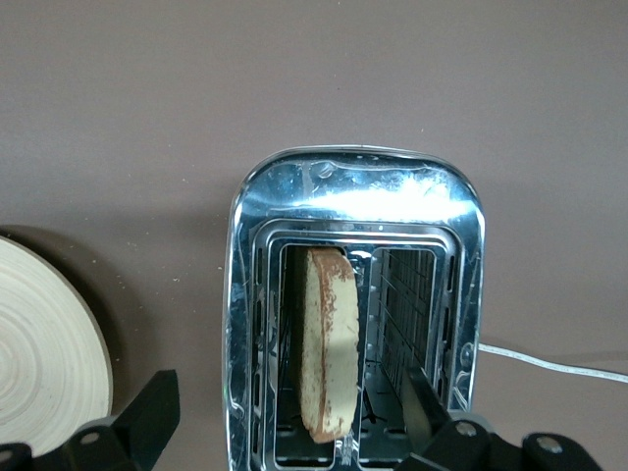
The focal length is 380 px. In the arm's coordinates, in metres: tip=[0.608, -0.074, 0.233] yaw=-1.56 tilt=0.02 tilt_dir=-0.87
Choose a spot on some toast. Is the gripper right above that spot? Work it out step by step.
Toast: at (329, 343)
Spot straight below the gripper: (295, 323)
Error right in the picture ≈ 0.017 m
Error up in the picture ≈ 0.008 m, after correcting for the viewing angle (in raw pixels, the point is below the landing spot)
Picture right, in the arm's axes = (cos(yaw), sin(yaw)) = (cos(-1.56), sin(-1.56)) = (0.011, -1.000)
Picture up, in the arm's axes = (-sin(yaw), cos(yaw)) = (1.000, 0.011)
Move = error right × picture right + error up × picture up = 0.017 × (0.011, -1.000) + 0.008 × (1.000, 0.011) = (0.008, -0.017) m
Target = tip + move = (0.608, -0.074) + (0.008, -0.017) = (0.616, -0.091) m
Distance to move = √(0.008² + (-0.017)²) = 0.019 m
Lined up (within 0.02 m)? 0.019 < 0.02, so yes
